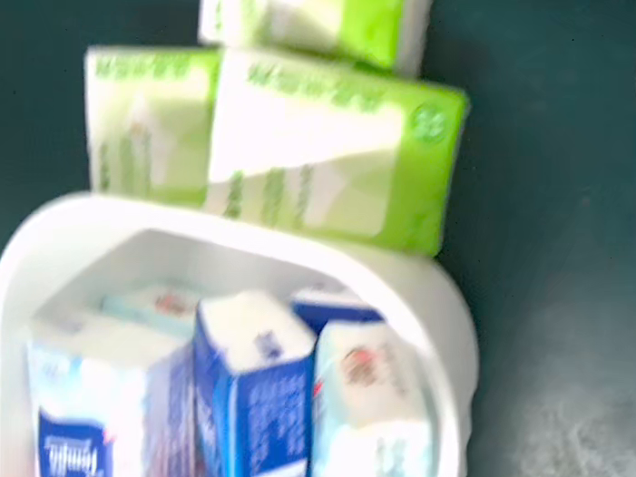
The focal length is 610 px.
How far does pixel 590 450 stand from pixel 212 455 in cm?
12.9

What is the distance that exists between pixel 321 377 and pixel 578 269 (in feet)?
0.308

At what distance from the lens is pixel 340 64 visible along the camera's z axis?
19.7cm

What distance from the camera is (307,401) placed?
0.199m

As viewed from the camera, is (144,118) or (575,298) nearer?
(575,298)

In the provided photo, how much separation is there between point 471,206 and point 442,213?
20 millimetres

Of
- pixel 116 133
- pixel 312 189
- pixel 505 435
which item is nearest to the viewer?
pixel 312 189

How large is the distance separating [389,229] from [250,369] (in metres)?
0.057

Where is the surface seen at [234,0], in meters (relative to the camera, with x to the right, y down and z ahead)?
(-0.026, -0.076, 0.211)

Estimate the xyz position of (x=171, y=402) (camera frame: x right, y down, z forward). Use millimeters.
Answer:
(-46, 51, 225)

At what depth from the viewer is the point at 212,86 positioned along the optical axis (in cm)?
22.3

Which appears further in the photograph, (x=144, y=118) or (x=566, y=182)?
(x=144, y=118)

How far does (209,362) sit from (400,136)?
91 mm

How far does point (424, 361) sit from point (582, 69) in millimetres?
107

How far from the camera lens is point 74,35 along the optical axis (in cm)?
28.8

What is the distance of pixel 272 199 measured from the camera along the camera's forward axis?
0.193 m

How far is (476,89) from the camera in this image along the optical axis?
207 mm

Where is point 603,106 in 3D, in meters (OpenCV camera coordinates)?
(0.096, -0.041, 0.188)

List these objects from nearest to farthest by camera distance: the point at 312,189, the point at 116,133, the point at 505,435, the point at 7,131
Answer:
the point at 312,189 → the point at 505,435 → the point at 116,133 → the point at 7,131

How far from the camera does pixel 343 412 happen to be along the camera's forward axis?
0.522 feet

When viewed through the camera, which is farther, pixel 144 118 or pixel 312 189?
pixel 144 118

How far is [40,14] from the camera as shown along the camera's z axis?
29.5cm

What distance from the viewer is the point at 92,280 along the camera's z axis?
252mm
